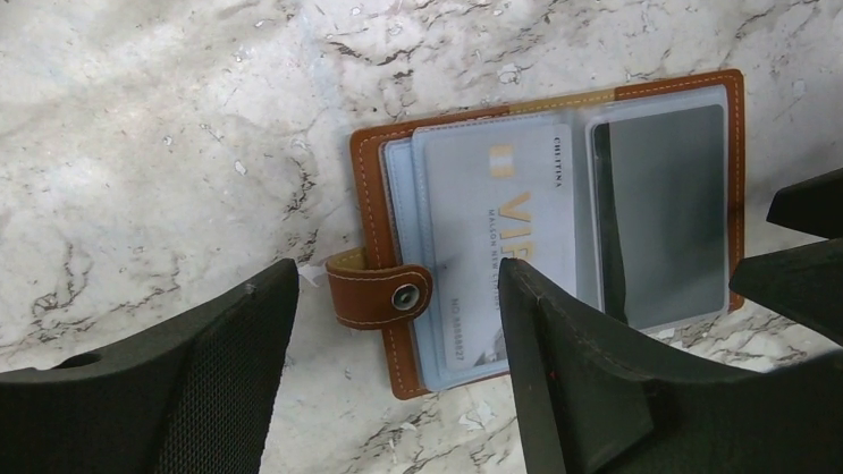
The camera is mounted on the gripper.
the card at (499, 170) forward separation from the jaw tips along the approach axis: 3.7 centimetres
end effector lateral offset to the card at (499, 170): 3.4 centimetres to the right
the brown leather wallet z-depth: 15.8 centimetres
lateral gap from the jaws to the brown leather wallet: 0.8 centimetres to the left
